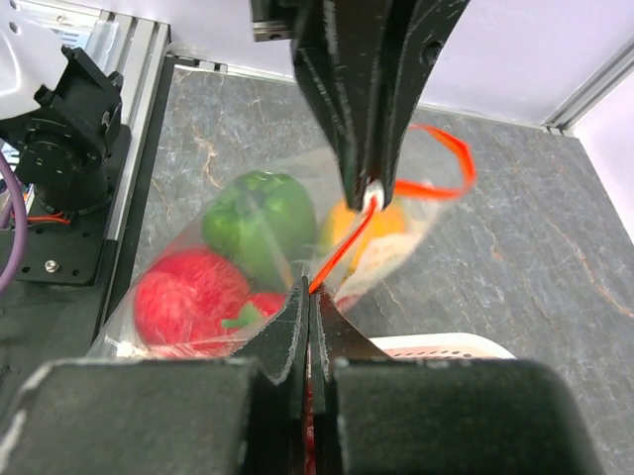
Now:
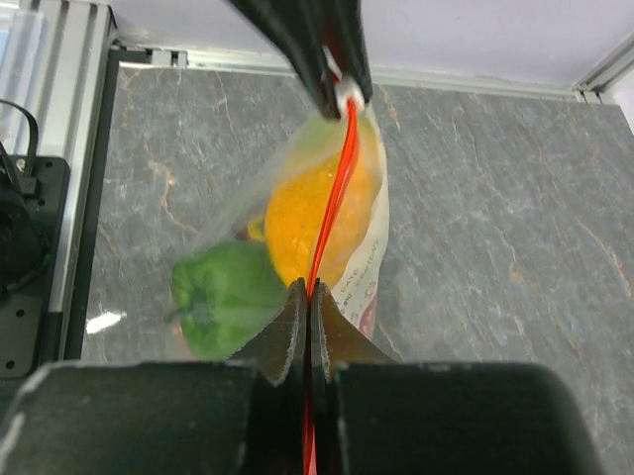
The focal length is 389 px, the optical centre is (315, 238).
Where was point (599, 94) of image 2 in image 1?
[562, 131]
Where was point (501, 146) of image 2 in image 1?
[482, 158]
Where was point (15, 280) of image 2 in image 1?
[85, 207]
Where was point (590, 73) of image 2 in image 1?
[554, 114]
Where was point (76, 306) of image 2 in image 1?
[129, 238]
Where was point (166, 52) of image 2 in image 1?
[211, 63]
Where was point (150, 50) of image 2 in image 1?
[197, 61]
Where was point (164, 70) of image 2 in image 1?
[211, 74]
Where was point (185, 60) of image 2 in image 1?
[226, 70]
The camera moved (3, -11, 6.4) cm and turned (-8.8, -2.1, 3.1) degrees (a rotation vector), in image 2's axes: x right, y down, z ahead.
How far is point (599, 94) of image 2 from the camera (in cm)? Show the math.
Same point in image 1: (562, 131)
Lens distortion: small
With the camera's turn undone = (562, 131) rotated by (8.8, 2.1, -3.1) degrees = (590, 44)
Parallax in y = 44 − 94 = -50 px
Pixels from centre = 44 − 238 = -194 px
Depth = (focal length × move down − pixels from centre × move ahead) ÷ parallax = (389 × (-11) − (-194) × 6.4) ÷ (-50) = (-4279 − (-1241.6)) ÷ (-50) = -3037.4 ÷ (-50) = 60.7 cm
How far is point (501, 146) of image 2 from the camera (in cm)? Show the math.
Same point in image 1: (482, 158)
Lens distortion: small
With the camera's turn undone = (482, 158) rotated by (8.8, 2.1, -3.1) degrees = (501, 81)
Parallax in y = 81 − 146 = -65 px
Pixels from centre = 81 − 238 = -157 px
Depth = (focal length × move down − pixels from centre × move ahead) ÷ parallax = (389 × (-11) − (-157) × 6.4) ÷ (-65) = (-4279 − (-1004.8)) ÷ (-65) = -3274.2 ÷ (-65) = 50.4 cm
